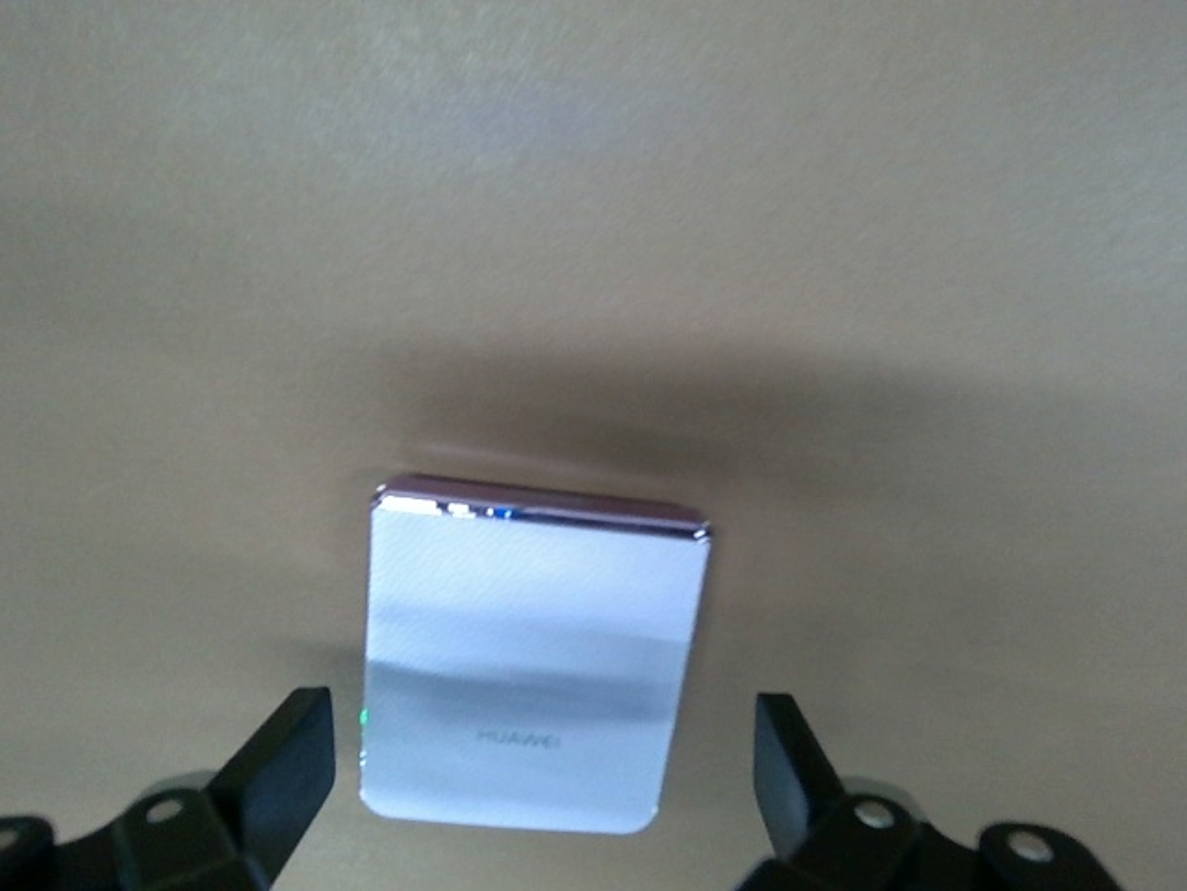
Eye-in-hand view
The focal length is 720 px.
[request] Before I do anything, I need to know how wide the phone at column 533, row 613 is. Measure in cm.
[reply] 7.3 centimeters.
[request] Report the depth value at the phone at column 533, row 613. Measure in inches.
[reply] 6.3 inches.
